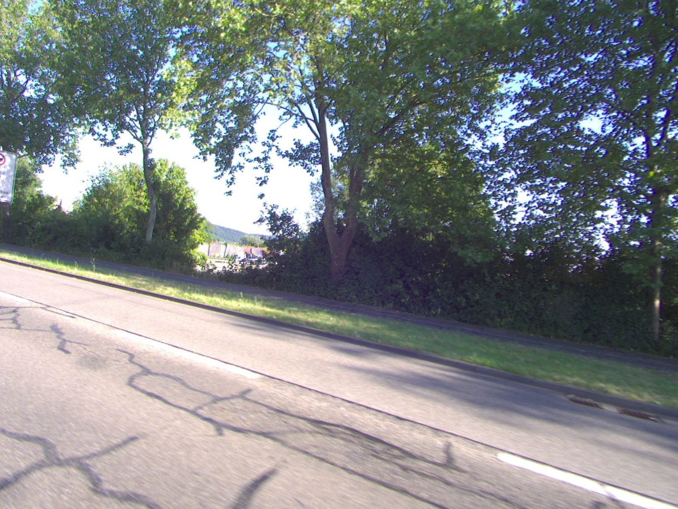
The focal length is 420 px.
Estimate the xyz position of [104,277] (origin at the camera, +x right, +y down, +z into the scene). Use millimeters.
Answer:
(-8121, 774, 14108)

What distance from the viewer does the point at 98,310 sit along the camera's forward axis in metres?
8.46

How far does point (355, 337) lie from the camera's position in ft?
29.2

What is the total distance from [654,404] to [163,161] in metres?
53.3

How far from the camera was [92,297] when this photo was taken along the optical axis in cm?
1015

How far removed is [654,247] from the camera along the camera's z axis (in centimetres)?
1409

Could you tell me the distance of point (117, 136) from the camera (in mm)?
23423

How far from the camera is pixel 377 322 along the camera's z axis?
1171 centimetres

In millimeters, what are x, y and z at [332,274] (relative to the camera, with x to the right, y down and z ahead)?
(-329, 836, 18346)

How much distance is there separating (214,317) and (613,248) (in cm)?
1375

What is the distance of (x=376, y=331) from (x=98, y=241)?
69.6ft

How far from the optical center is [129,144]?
73.5ft

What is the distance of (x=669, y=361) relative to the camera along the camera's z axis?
12952mm

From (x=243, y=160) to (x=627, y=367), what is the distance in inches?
583

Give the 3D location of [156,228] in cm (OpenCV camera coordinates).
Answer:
(-1080, -149, 2436)

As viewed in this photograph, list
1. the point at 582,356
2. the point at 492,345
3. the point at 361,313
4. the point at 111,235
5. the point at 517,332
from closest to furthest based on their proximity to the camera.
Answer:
the point at 492,345
the point at 582,356
the point at 361,313
the point at 517,332
the point at 111,235

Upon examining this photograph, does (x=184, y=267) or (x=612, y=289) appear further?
(x=184, y=267)

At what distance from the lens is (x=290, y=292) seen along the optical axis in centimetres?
1844

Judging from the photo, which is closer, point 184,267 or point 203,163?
point 203,163

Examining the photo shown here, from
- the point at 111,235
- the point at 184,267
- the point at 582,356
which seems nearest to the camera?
the point at 582,356

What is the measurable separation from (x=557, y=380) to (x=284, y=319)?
230 inches

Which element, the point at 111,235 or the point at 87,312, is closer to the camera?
the point at 87,312

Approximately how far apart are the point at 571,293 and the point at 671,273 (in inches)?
115
